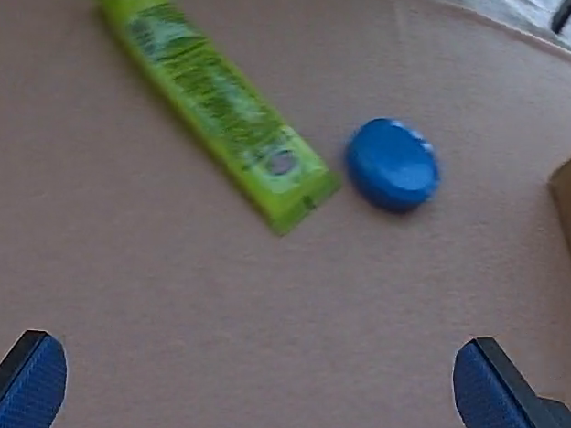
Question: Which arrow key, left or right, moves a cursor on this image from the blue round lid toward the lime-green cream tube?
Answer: left

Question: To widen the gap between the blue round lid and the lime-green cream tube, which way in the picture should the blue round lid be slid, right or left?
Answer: right

